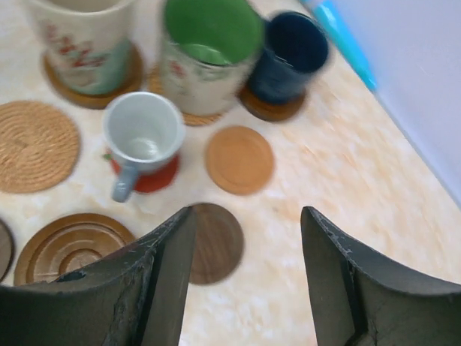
<question>Scanning the camera image from right to left, does the white cup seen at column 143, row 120 show up earlier than the gripper?</question>
<answer>no</answer>
<question>If this photo were rotated 180 degrees, would the white cup end up right of centre?</question>
<answer>yes</answer>
